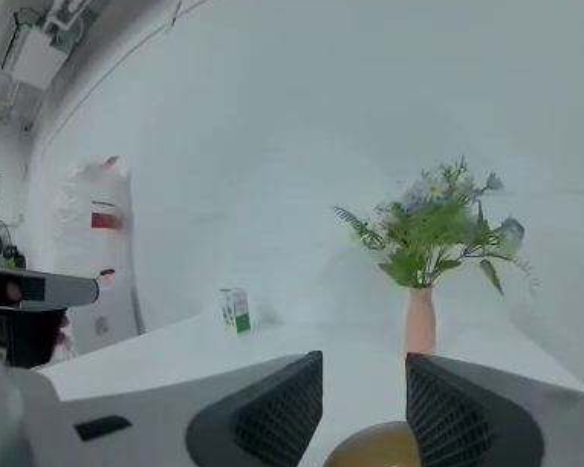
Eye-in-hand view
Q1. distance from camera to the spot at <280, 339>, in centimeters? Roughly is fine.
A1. 51 centimeters.

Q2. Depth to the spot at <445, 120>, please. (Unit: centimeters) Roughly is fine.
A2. 43 centimeters.

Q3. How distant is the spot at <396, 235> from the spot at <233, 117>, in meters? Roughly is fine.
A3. 0.63 meters.

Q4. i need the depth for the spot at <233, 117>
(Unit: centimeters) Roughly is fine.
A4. 71 centimeters.

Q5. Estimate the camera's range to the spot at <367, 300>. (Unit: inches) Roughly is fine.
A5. 20 inches.

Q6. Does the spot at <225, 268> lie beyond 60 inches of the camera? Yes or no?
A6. No.

